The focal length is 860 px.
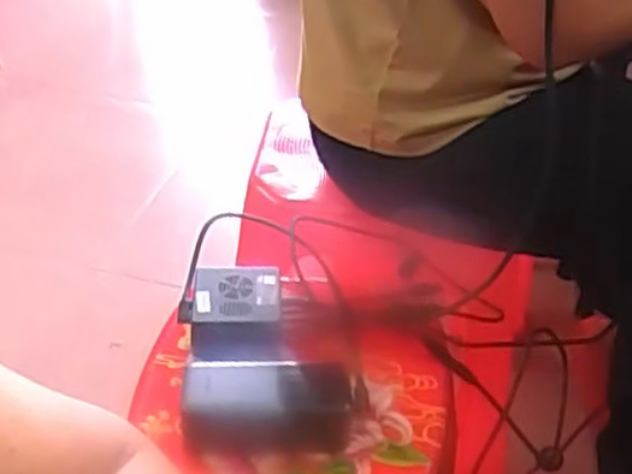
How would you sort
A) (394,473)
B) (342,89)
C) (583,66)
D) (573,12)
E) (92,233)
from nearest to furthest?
(394,473) → (573,12) → (583,66) → (342,89) → (92,233)

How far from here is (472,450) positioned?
792 millimetres

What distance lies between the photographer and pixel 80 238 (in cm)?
207.4

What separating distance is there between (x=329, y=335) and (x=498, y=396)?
0.540 ft

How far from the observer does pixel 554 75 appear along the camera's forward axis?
2.709ft

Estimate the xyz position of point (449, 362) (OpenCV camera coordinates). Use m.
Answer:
(0.119, 0.112, 0.766)

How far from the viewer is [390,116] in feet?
2.816

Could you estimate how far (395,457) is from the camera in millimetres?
677

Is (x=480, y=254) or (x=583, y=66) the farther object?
(x=480, y=254)

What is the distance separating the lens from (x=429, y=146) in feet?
2.878

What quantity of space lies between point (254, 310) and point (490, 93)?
33.3 cm

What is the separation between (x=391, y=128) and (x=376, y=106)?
1.21 inches

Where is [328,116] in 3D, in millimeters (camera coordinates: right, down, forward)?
(13, -130, 924)

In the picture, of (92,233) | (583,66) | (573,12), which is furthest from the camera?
(92,233)

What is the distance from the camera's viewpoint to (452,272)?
96.1 cm

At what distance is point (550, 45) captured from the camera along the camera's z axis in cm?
78.7

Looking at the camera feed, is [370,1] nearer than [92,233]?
Yes

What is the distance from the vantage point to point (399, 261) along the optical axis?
0.964 m

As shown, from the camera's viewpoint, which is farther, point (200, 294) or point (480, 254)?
point (480, 254)

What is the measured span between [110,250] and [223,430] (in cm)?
140.9

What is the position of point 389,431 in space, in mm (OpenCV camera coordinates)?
(60, 158, 698)

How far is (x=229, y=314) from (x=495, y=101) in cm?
34.4

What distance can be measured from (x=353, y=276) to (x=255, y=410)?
331 mm
